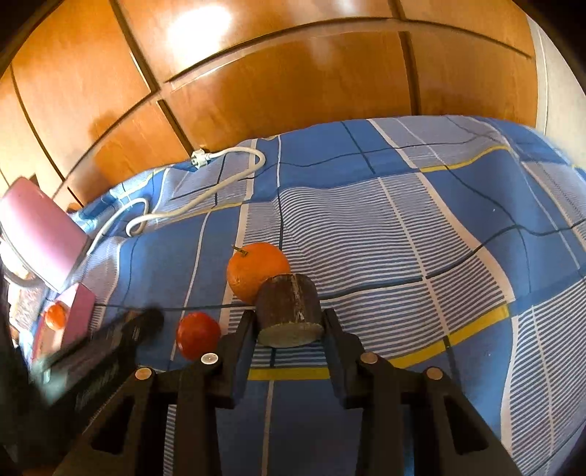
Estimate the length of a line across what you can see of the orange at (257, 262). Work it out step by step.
Physical size ~ 3.7 cm
Edge pixels: (230, 287), (276, 247)
Size in pixels = sqrt((276 - 230)**2 + (287 - 247)**2) = 61 px
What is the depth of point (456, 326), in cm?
9.2
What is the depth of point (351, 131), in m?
0.249
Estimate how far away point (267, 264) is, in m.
0.124
